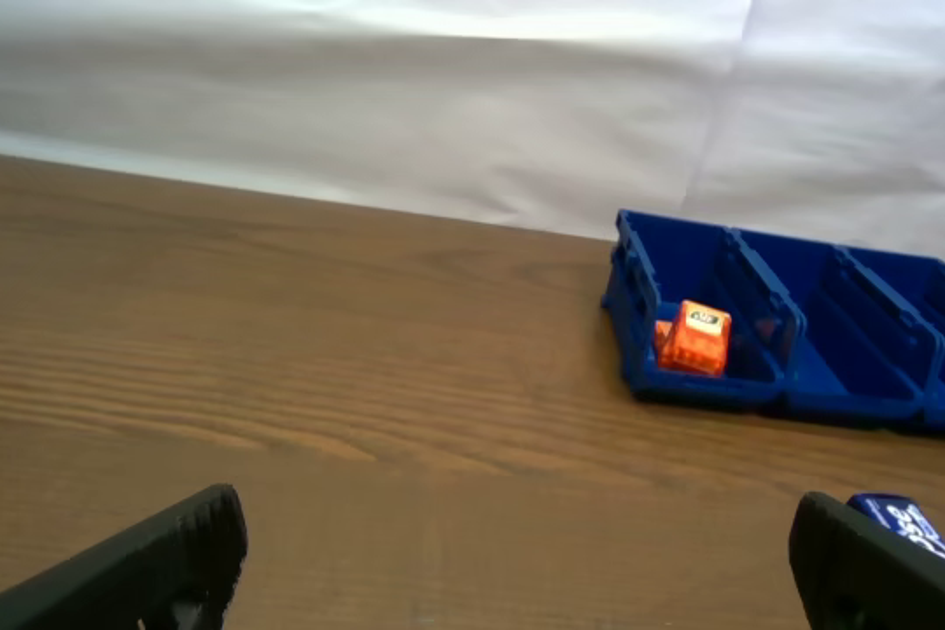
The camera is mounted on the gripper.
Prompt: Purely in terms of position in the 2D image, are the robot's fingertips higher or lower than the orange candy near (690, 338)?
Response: lower

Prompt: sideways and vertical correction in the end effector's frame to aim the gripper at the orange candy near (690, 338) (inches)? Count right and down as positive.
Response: (4.3, 4.5)

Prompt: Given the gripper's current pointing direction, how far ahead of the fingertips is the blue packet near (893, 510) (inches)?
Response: 6.7

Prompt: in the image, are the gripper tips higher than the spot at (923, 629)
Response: yes

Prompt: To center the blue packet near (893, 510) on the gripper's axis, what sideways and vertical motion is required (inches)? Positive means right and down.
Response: (7.9, 6.2)

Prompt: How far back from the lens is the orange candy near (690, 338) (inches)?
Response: 15.4

